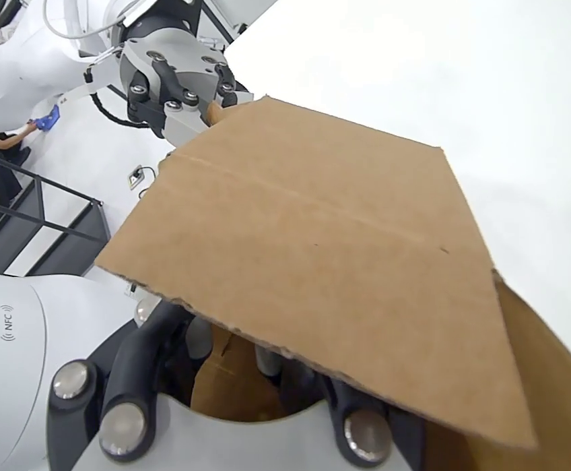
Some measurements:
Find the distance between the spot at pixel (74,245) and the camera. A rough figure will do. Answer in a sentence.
The spot at pixel (74,245) is at a depth of 66 inches.

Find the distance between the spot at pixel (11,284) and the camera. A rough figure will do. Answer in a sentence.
The spot at pixel (11,284) is at a depth of 13 inches.

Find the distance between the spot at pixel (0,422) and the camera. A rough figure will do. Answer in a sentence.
The spot at pixel (0,422) is at a depth of 10 inches.

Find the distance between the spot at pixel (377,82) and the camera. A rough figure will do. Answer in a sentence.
The spot at pixel (377,82) is at a depth of 19 inches.

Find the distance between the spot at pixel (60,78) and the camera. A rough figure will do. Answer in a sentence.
The spot at pixel (60,78) is at a depth of 13 inches.

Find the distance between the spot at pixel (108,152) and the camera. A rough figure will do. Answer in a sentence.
The spot at pixel (108,152) is at a depth of 81 inches.

